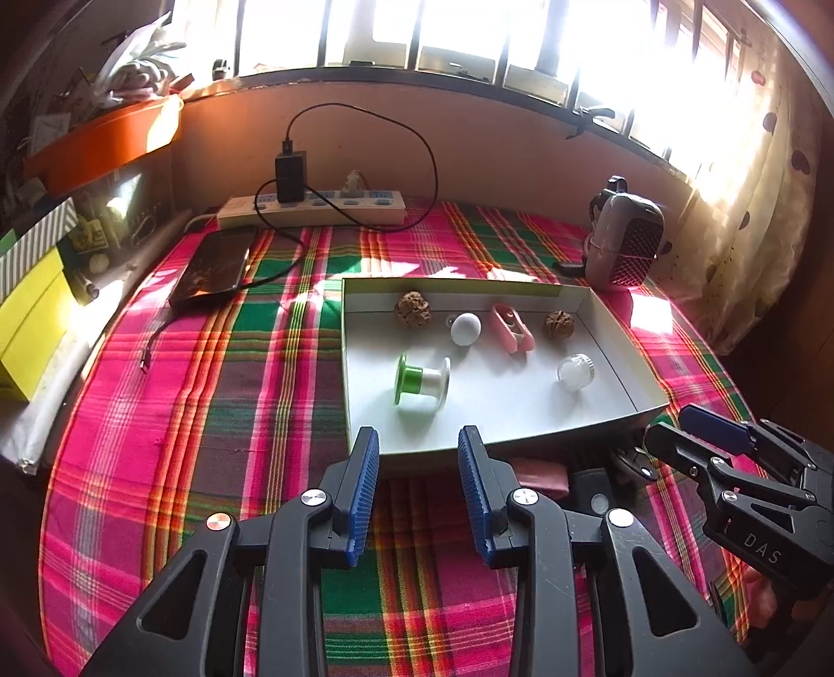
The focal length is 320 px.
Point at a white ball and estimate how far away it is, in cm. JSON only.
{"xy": [467, 325], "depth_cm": 24.1}
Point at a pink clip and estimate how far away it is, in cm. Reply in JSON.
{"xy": [511, 330], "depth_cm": 24.9}
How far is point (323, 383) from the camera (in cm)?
21.4
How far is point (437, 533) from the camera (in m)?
0.15
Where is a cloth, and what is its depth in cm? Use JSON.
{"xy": [233, 422], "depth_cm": 18.2}
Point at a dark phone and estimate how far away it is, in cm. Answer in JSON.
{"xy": [212, 276], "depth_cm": 26.1}
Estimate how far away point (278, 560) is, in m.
0.05
